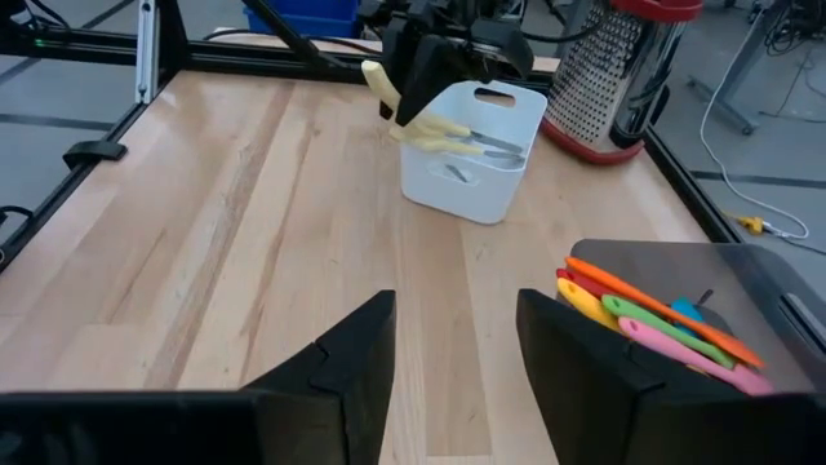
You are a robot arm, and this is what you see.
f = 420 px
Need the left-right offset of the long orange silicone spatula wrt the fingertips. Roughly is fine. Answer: right 24 centimetres
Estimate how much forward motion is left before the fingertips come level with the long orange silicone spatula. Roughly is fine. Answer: ~20 centimetres
